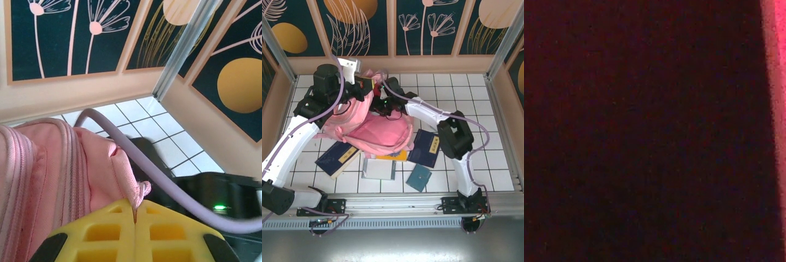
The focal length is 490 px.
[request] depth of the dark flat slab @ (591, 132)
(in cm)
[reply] 5.5 cm.
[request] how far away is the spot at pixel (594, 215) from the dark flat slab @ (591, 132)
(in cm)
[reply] 0.9 cm.
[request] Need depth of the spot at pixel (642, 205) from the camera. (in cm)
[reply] 5.5 cm.
